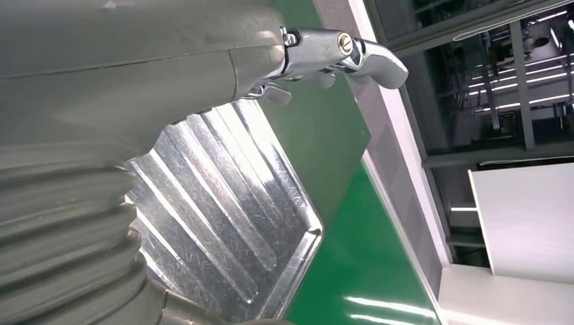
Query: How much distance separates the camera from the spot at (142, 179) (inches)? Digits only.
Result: 9.4
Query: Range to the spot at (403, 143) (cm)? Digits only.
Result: 324.7
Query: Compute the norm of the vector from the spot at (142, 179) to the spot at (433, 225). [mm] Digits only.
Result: 4175
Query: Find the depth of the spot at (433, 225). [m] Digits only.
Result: 3.792
